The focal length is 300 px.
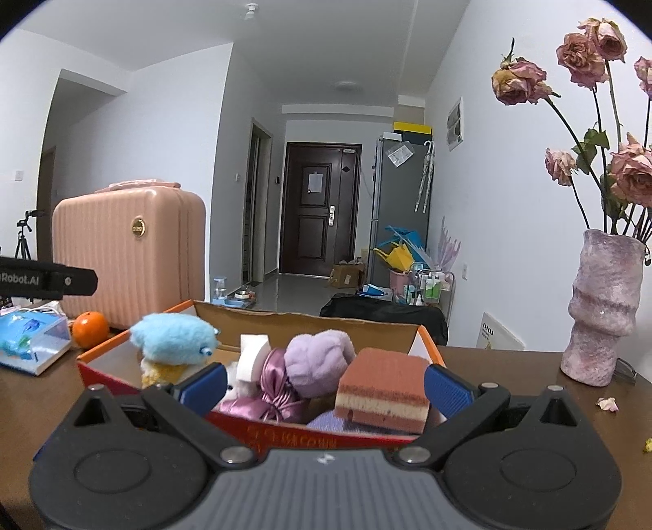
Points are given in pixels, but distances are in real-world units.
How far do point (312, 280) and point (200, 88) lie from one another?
10.096ft

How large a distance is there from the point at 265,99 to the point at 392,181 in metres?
2.068

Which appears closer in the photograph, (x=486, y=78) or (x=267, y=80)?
(x=486, y=78)

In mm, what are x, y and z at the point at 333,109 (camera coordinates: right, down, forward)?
(95, -2718, 3871)

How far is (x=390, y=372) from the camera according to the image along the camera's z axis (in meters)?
0.234

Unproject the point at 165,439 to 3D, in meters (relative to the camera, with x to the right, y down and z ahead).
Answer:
(-0.036, 0.032, 0.055)

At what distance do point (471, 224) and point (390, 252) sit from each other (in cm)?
113.2

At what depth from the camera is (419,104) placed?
2.986 m

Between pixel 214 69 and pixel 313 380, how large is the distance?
3127mm

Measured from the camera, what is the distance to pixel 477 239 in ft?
4.917

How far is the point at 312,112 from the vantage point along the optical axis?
3930mm

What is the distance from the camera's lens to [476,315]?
1428 millimetres

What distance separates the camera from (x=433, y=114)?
2.517m

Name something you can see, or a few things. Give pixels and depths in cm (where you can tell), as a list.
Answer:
- blue tissue pack (32,342)
- blue plush toy (175,338): 24.1 cm
- purple plush (318,362): 24.3 cm
- brown layered sponge (383,387): 21.1 cm
- white sponge (253,354): 26.8 cm
- pink vase (602,309)

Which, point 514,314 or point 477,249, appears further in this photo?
point 477,249

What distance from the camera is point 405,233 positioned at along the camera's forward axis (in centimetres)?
252.1

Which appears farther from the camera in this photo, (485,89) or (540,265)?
(485,89)

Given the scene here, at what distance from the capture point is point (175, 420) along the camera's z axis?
2.58 inches
